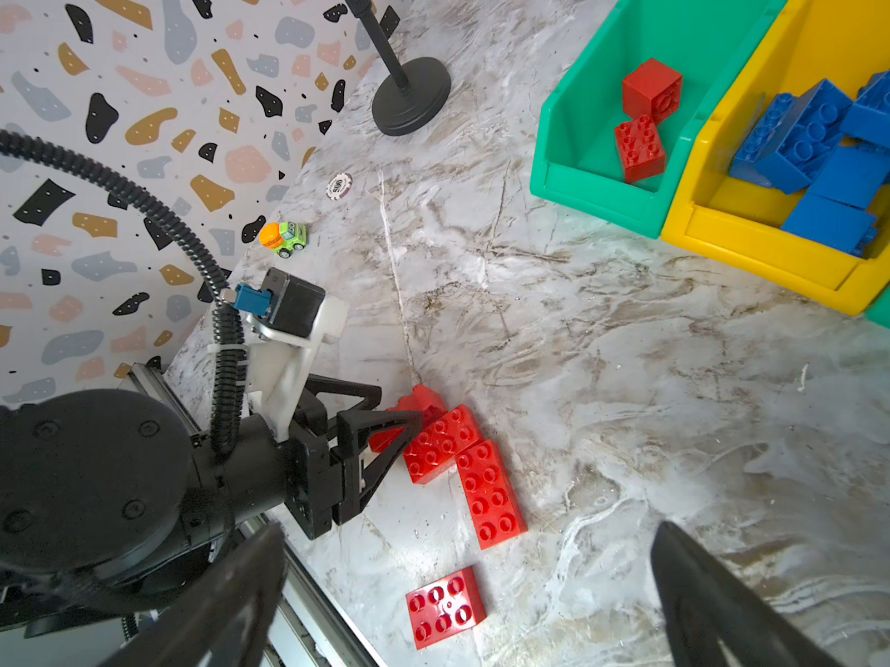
Query: Would moving the gripper 7 cm in its pointing direction leave it still before the yellow bin seen at x=762, y=253?
Result: Yes.
Query: Report the distance the square red brick seen at x=443, y=606 lies ahead of the fingertips along the gripper's heading.
Result: 8.8 cm.
Query: Measured only along the gripper's pointing direction, how far away from the fingertips is the green bin seen at x=597, y=198?
Result: 25.2 cm.
Query: Please report the left/right offset of the yellow bin seen at x=762, y=253 from the gripper.
Result: Right: 18.6 cm.
Query: Tell me how to nudge the arm so it's aiming right at the green bin seen at x=597, y=198.
Result: Right: 10.1 cm, up: 4.3 cm.
Query: how far left-right is the square red brick seen at x=443, y=606 relative to the hand
Result: Left: 1.9 cm.
